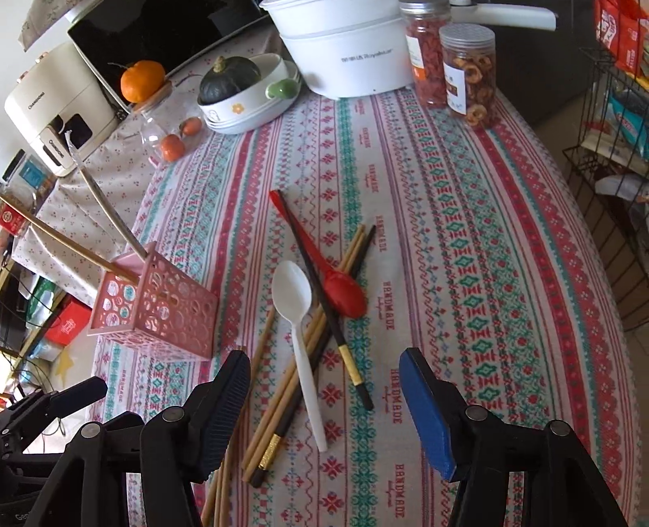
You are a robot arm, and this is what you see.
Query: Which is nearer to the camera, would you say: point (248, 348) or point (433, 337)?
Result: Point (433, 337).
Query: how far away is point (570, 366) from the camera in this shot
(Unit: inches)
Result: 6.2 inches.
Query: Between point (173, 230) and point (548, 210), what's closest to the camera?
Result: Point (548, 210).
